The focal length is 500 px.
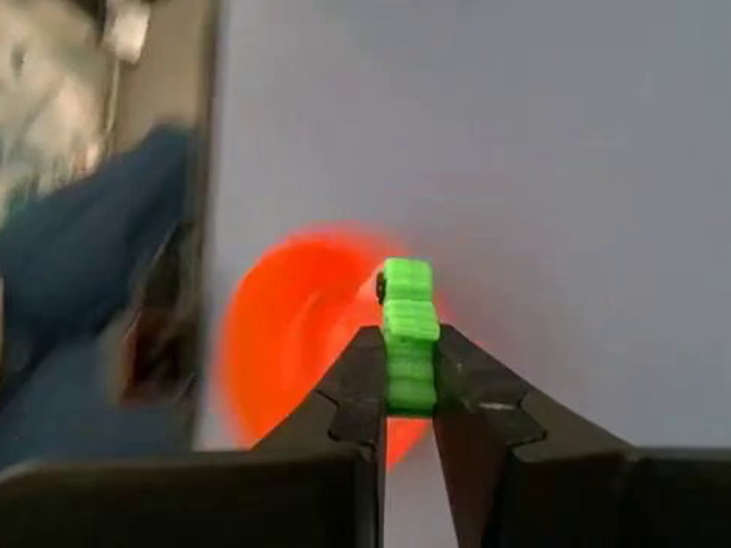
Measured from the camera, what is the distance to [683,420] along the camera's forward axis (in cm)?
18.9

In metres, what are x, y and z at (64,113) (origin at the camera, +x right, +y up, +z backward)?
(-0.949, 0.507, -1.526)

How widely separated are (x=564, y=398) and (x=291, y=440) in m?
0.180

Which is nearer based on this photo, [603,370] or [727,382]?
[727,382]

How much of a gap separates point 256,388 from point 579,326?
0.161 metres

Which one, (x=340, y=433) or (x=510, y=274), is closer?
(x=340, y=433)

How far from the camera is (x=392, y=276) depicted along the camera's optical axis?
109mm

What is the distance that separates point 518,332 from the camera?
0.224 meters

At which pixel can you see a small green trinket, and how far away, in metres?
(407, 329), 0.100 metres

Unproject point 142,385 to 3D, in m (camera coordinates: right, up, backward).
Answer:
(-0.130, -0.065, -0.285)

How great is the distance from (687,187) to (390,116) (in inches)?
5.90

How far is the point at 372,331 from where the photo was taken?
0.102 meters

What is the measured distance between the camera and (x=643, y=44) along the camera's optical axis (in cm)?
21.5

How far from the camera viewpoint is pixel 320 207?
29.4cm

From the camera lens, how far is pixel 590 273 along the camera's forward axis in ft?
0.698

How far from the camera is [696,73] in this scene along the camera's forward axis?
203mm

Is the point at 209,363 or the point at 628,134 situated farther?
the point at 209,363

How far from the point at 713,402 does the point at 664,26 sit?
156 millimetres
